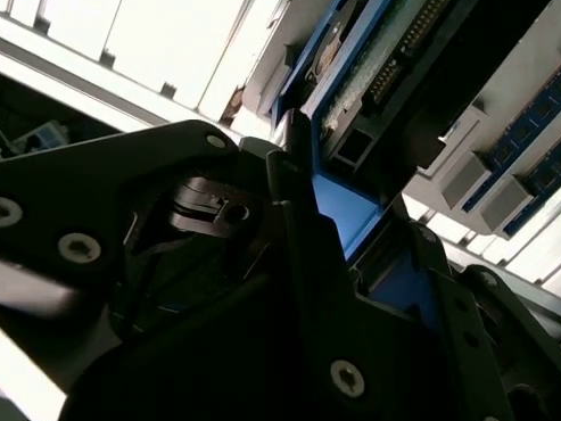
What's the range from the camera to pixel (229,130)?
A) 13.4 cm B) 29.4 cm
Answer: B
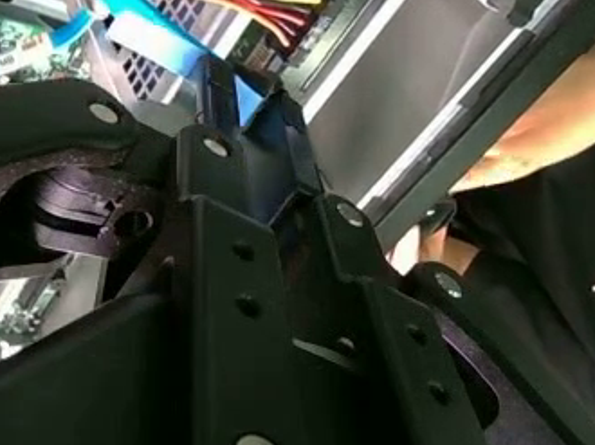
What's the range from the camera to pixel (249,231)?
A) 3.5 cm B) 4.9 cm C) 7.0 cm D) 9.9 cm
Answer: D
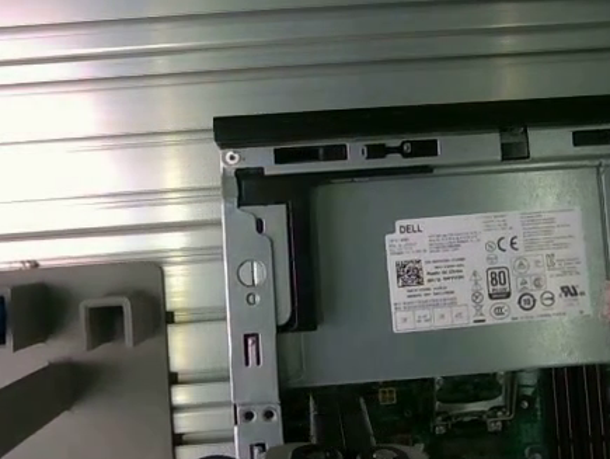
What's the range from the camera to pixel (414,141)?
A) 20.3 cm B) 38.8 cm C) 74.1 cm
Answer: A
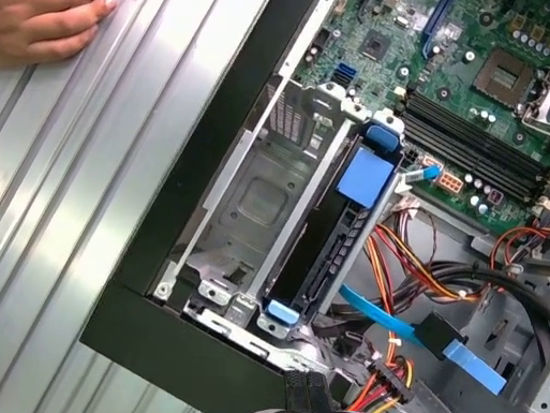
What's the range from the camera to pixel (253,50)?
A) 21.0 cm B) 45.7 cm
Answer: A
